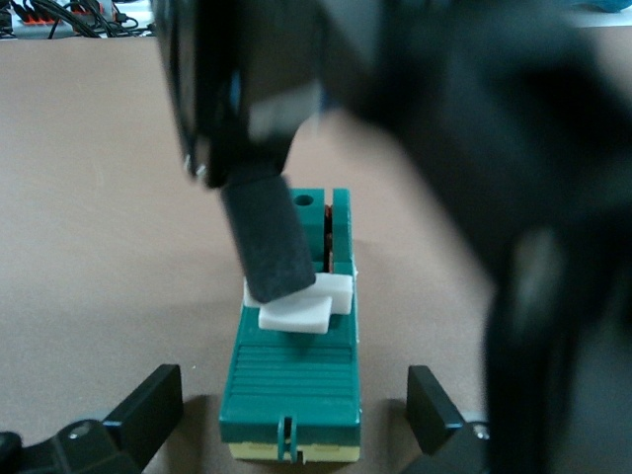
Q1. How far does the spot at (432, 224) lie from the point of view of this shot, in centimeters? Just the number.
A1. 23.4

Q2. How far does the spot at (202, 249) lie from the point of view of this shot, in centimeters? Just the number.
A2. 21.9

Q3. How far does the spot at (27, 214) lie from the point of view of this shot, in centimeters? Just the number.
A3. 24.8

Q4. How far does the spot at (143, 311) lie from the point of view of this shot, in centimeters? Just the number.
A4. 18.5

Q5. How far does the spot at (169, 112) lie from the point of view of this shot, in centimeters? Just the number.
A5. 37.5

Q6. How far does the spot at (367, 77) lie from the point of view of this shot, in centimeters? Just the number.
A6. 6.1

